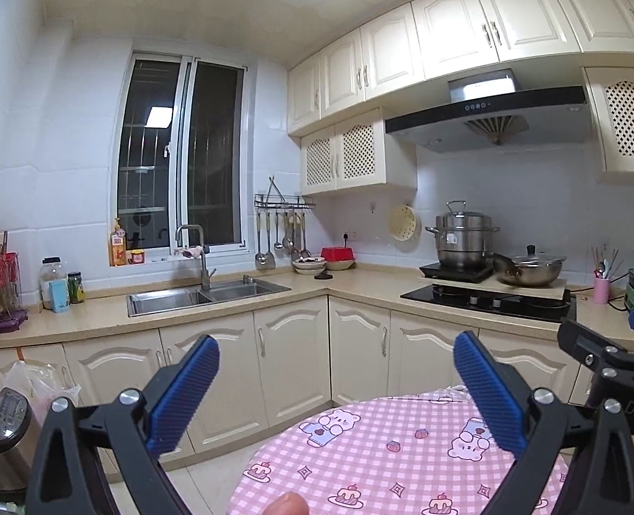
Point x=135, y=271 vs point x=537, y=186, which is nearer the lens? Point x=537, y=186.
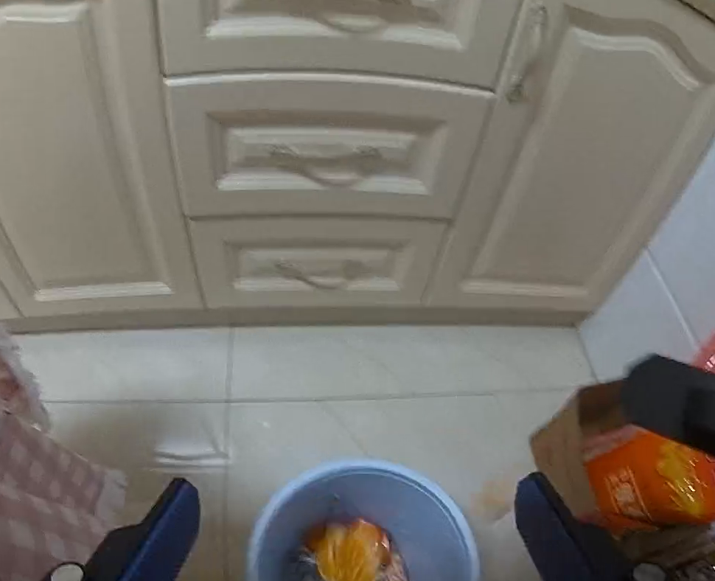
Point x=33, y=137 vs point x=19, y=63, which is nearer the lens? Point x=19, y=63.
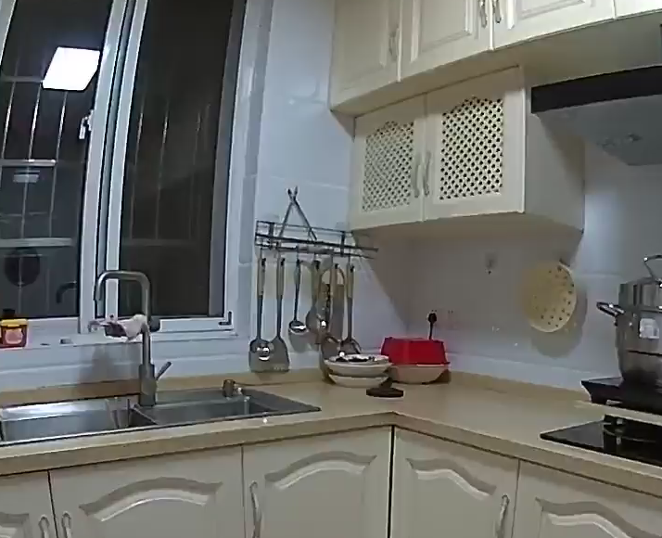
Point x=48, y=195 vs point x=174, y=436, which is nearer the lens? Point x=174, y=436.
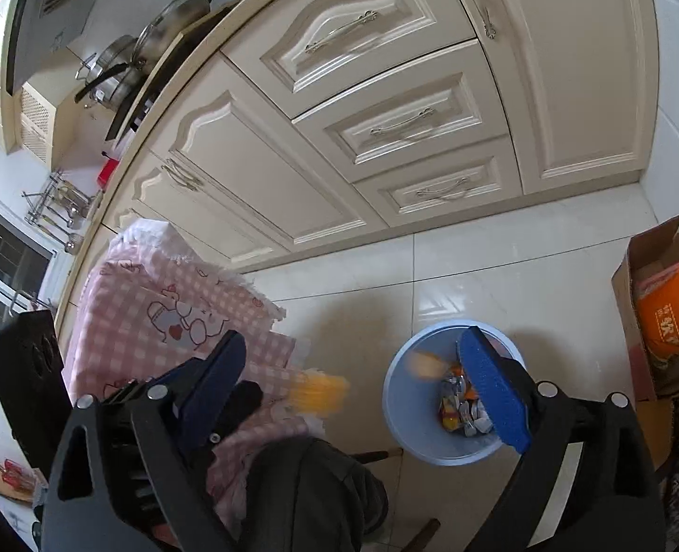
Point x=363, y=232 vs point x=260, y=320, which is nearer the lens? Point x=260, y=320.
